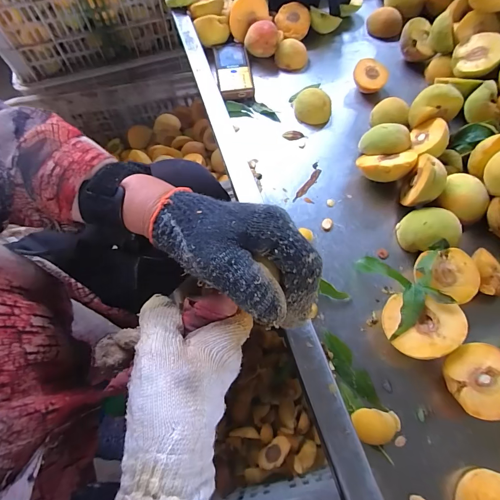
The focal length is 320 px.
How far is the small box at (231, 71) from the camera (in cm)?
52.3
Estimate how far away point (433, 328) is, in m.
0.29
